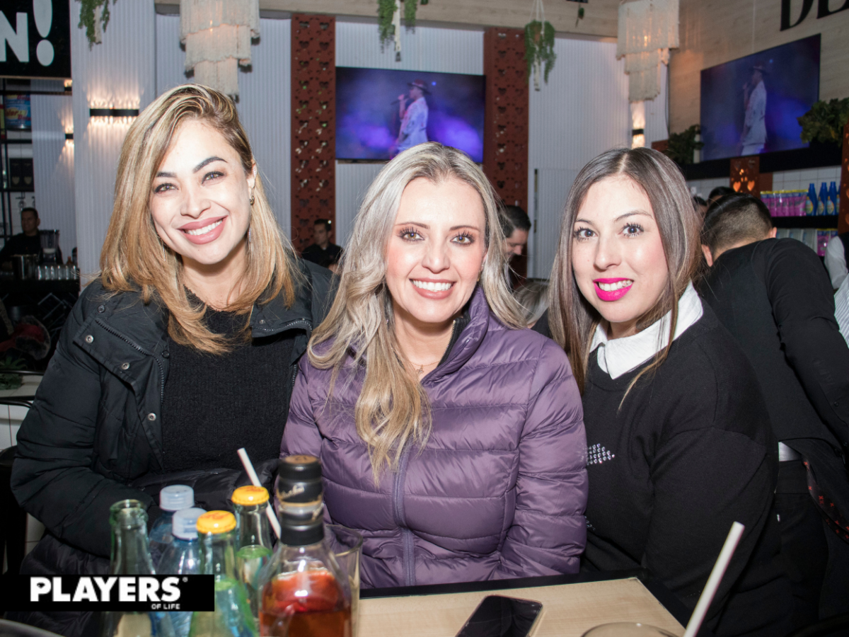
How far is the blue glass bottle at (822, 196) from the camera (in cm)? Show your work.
Edges: (824, 182), (822, 215)
Real size ~ 31.3 cm
Size in the image = sqrt((824 - 822)**2 + (215 - 182)**2) = 33 px
Focal length ~ 620 px
Distance = focal length * real size / size in the image = 620 * 31.3 / 33 = 588.1 cm
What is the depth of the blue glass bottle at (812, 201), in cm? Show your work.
Edges: (812, 183), (811, 215)
Real size ~ 31.1 cm
Size in the image = sqrt((812 - 811)**2 + (215 - 183)**2) = 32 px
Distance = focal length * real size / size in the image = 620 * 31.1 / 32 = 602.6 cm
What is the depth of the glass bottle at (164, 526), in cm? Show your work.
Edges: (192, 489), (153, 562)
Real size ~ 10.5 cm
Size in the image = sqrt((192 - 153)**2 + (562 - 489)**2) = 83 px
Distance = focal length * real size / size in the image = 620 * 10.5 / 83 = 78.4 cm
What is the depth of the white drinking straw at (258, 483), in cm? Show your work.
Edges: (240, 448), (280, 533)
Real size ~ 13.1 cm
Size in the image = sqrt((280 - 240)**2 + (533 - 448)**2) = 94 px
Distance = focal length * real size / size in the image = 620 * 13.1 / 94 = 86.4 cm
